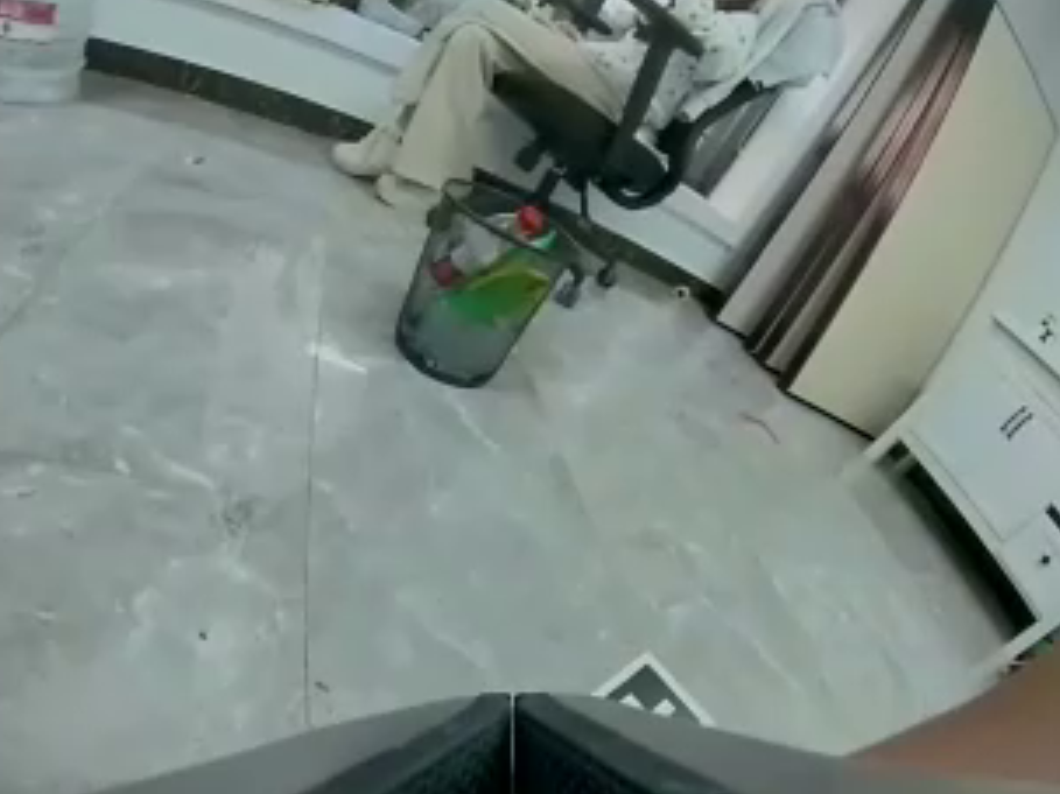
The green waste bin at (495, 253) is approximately 20.1 centimeters in width.
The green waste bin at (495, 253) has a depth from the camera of 75.1 centimeters.
